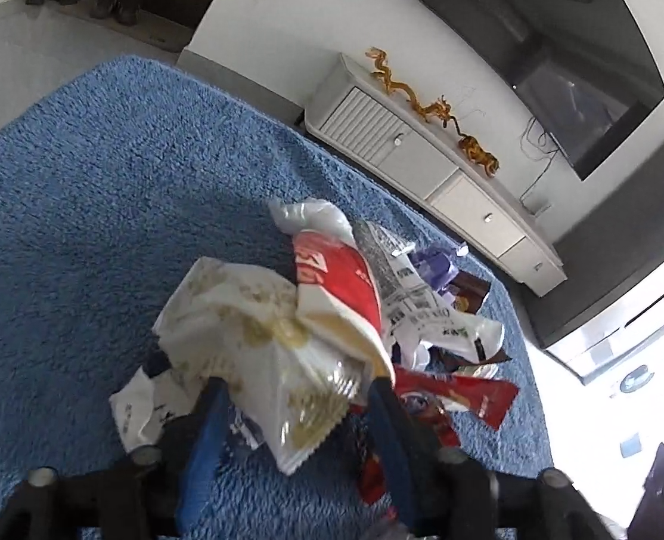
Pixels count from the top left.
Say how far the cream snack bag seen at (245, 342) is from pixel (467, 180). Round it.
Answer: 1.63 metres
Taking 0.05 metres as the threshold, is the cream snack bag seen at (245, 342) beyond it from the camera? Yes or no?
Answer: yes
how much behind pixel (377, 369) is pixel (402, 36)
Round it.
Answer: 1.18 metres
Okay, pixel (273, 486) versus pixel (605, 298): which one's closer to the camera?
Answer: pixel (273, 486)
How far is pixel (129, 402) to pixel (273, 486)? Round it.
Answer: 0.07 metres
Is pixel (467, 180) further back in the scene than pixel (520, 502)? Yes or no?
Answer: yes
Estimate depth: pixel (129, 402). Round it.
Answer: 0.11 metres
